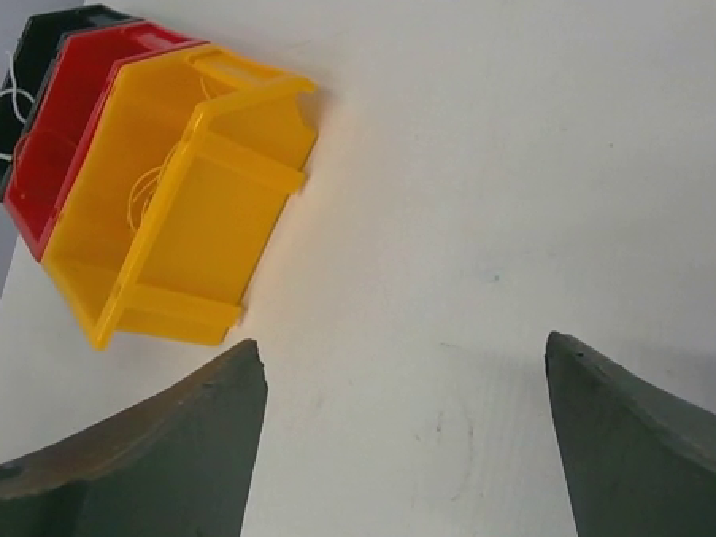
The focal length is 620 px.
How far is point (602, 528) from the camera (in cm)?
11.0
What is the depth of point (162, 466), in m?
0.088
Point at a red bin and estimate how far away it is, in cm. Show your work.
Position in the image: (51, 150)
Endpoints: (7, 209), (147, 22)
Apparent size = √((147 − 7)² + (209 − 22)²) = 234 px
Real size ≈ 17.8 cm
Distance from the camera = focal length × real size / apparent size = 620 × 17.8 / 234 = 47.2 cm
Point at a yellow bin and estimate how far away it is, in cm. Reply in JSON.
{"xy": [204, 140], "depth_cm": 31.2}
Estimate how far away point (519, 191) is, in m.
0.273
